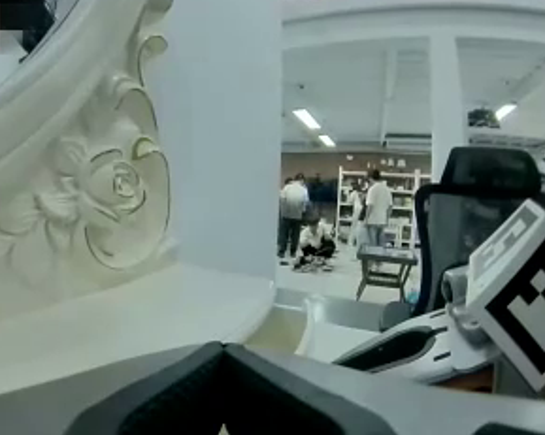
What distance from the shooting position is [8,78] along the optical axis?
4.94 inches

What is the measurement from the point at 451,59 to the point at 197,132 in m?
2.608

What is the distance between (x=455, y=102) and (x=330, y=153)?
7.095ft

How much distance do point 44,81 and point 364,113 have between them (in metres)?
4.170

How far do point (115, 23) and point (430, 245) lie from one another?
1.071 metres

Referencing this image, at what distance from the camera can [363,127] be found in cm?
389.9

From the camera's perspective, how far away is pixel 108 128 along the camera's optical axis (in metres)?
0.211

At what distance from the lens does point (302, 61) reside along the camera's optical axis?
2840mm

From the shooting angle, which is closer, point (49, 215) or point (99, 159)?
point (49, 215)

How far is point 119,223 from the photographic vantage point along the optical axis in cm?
22.0

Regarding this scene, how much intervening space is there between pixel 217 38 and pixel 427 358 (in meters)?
0.482

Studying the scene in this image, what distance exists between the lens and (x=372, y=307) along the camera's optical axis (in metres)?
2.454

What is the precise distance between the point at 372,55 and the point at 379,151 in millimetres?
1688

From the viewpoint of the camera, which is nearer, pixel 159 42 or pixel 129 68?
pixel 129 68

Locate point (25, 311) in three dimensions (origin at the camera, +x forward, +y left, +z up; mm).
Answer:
(154, 176, -72)

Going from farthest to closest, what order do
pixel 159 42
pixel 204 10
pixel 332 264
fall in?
pixel 332 264
pixel 204 10
pixel 159 42

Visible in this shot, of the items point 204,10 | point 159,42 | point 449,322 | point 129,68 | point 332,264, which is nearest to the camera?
point 449,322

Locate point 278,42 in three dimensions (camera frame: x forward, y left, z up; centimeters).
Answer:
(75.6, -3.2, 50.7)

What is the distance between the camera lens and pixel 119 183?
0.210 m

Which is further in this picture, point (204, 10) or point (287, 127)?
point (287, 127)

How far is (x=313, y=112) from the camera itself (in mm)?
3834

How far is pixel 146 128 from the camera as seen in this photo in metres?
0.253

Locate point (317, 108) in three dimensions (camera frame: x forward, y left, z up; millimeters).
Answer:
(3818, -651, 1492)
